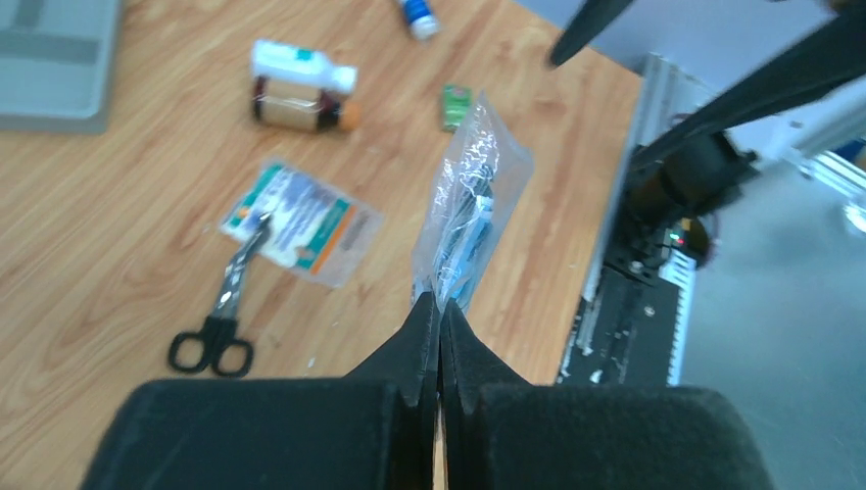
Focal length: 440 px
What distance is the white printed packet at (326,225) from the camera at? 41.8 cm
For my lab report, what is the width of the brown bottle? 4.0 cm
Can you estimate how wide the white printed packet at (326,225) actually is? 11.7 cm
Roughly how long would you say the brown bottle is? 9.9 cm
